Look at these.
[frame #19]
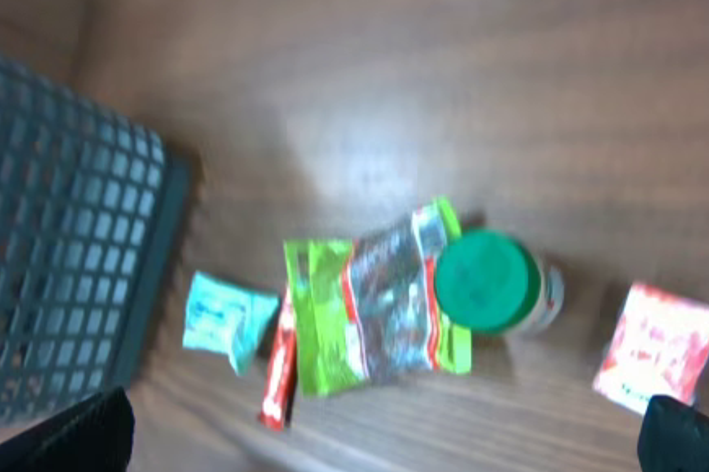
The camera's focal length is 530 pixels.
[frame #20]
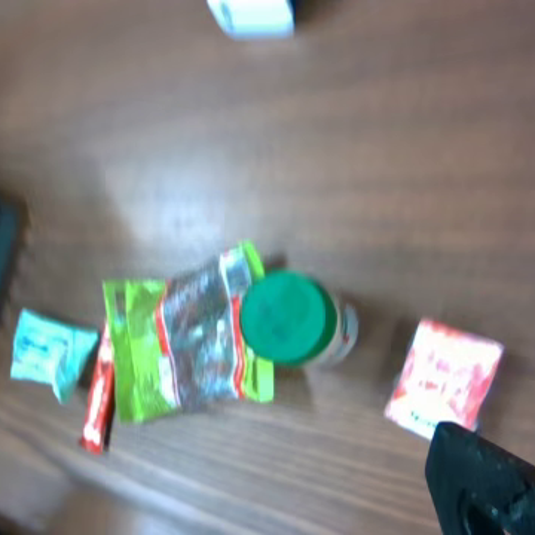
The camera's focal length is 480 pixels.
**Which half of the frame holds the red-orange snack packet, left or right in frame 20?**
Right.

